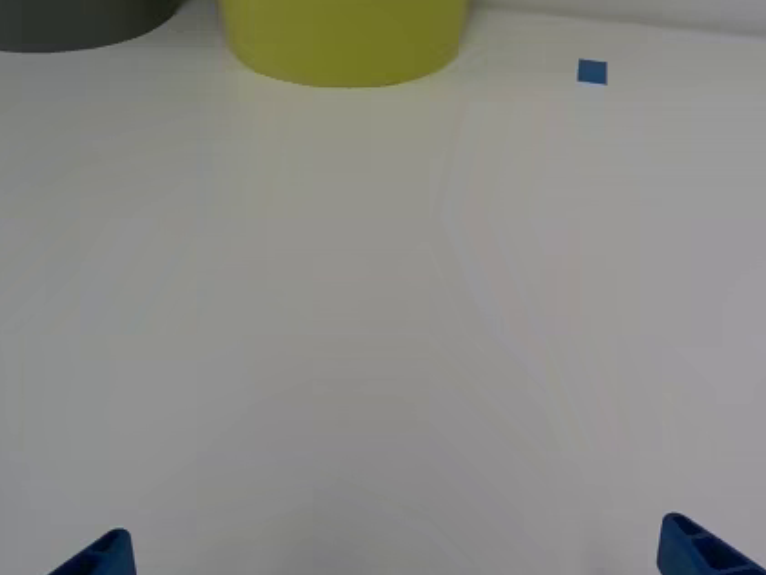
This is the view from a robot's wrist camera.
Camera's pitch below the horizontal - 39 degrees
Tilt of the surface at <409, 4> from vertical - 5 degrees
